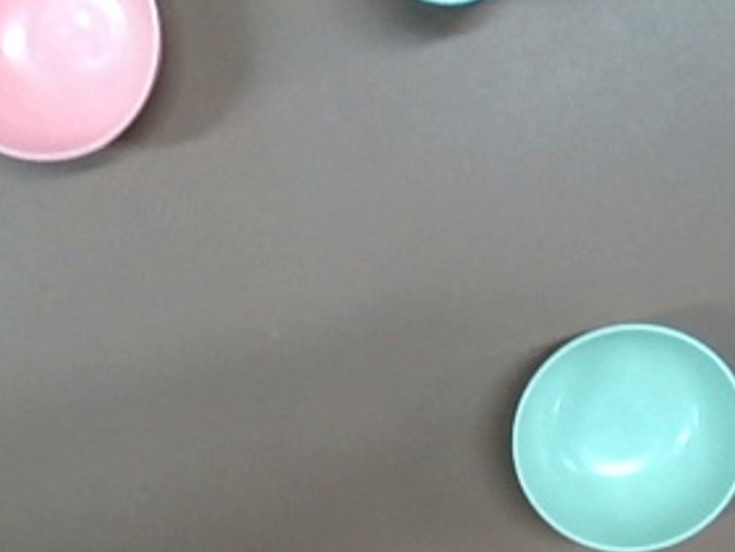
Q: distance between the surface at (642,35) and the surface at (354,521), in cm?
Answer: 34.1
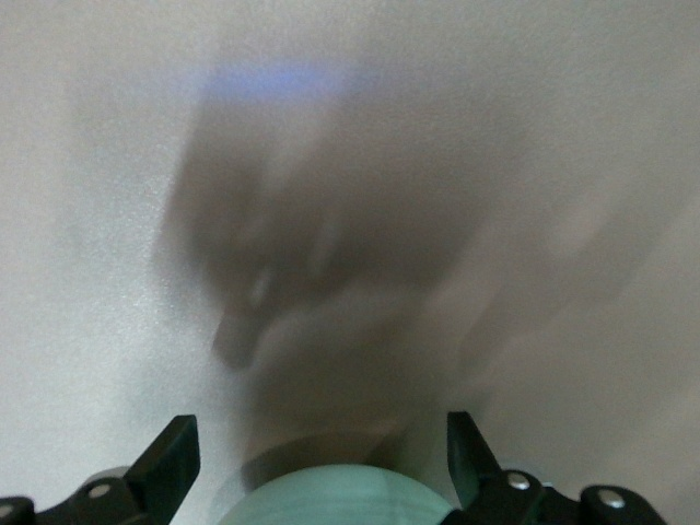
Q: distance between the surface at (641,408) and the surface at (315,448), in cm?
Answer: 14.4
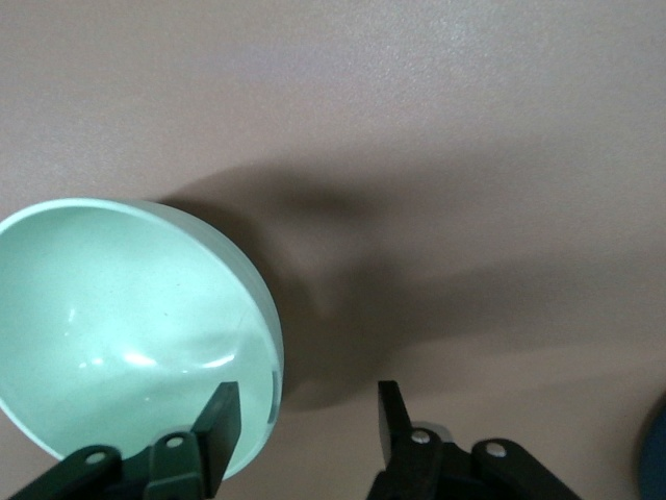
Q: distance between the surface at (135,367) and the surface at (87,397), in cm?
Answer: 2.6
